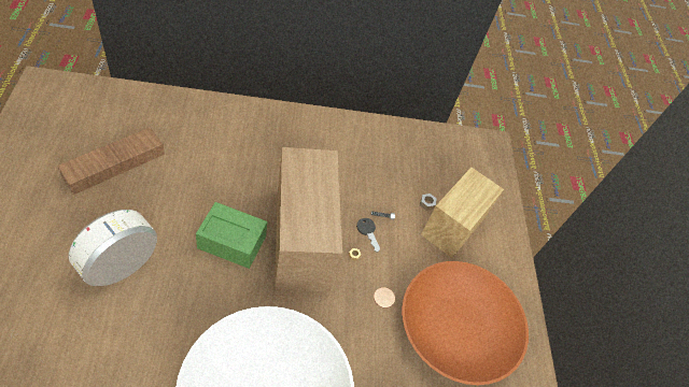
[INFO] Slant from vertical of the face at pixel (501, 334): 61 deg
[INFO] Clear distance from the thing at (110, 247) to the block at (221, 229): 4.1cm
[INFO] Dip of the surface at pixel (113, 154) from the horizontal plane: 0 deg
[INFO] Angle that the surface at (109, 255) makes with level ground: 90 deg
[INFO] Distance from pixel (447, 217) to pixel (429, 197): 8.6cm
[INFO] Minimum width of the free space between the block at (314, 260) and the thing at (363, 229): 3.6cm
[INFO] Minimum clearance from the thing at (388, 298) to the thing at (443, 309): 2.1cm
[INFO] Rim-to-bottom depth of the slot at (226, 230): 0.3cm
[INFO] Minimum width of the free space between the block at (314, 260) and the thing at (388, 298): 5.1cm
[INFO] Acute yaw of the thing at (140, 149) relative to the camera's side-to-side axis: 39 deg
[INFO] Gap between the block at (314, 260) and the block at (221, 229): 1.2cm
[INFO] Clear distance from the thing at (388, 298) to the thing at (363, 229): 4.8cm
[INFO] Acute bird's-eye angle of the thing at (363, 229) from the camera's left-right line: 69 deg
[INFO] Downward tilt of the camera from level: 53 deg
